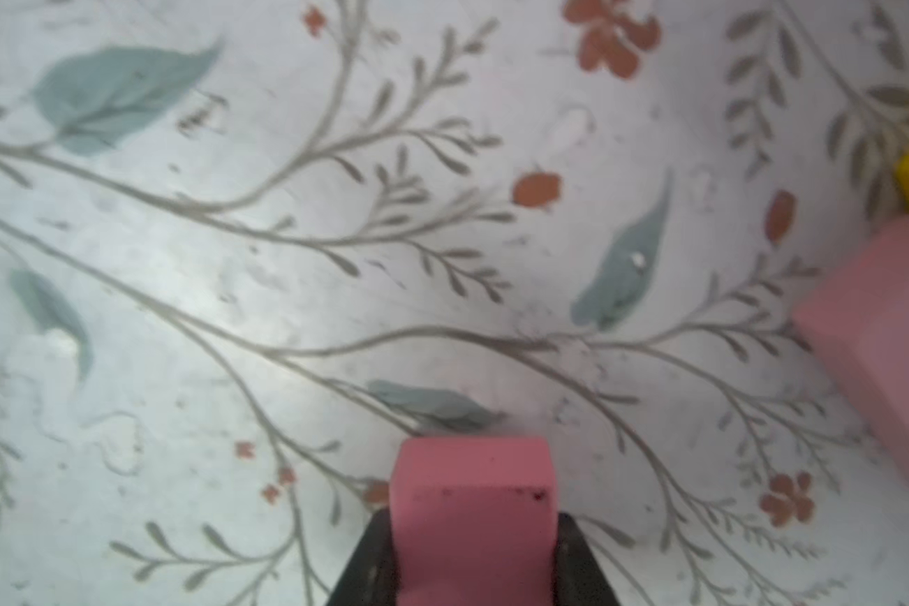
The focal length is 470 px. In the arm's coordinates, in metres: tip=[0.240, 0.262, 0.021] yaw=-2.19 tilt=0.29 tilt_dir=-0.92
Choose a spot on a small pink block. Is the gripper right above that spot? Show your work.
Small pink block: at (473, 489)
Where the gripper would land: (477, 543)
Error right in the picture ≈ -0.002 m
Error up in the picture ≈ 0.022 m
Picture right, in the arm's axes = (cos(yaw), sin(yaw)) = (cos(-2.19), sin(-2.19)) = (-0.580, -0.814)
Picture up, in the arm's axes = (-sin(yaw), cos(yaw)) = (0.814, -0.580)
Move = error right * picture right + error up * picture up = -0.002 * (-0.580, -0.814) + 0.022 * (0.814, -0.580) = (0.019, -0.011) m
Goal = tip + move = (0.240, 0.262) + (0.019, -0.011) = (0.259, 0.251) m
Distance to move = sqrt(0.019^2 + (-0.011)^2) = 0.022 m
Lined up (within 0.02 m)? 0.022 >= 0.02, so no
